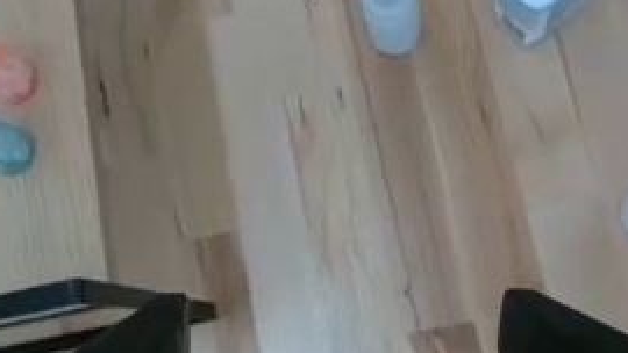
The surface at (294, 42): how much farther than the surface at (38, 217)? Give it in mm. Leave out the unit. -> 158
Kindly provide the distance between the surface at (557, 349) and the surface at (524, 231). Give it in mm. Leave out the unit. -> 380
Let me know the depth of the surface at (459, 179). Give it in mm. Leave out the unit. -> 470
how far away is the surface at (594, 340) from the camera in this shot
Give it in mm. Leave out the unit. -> 88
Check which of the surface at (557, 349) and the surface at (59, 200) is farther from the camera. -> surface at (59, 200)
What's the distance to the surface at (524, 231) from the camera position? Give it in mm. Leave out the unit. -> 457
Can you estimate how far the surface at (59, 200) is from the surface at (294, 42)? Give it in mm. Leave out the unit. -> 216
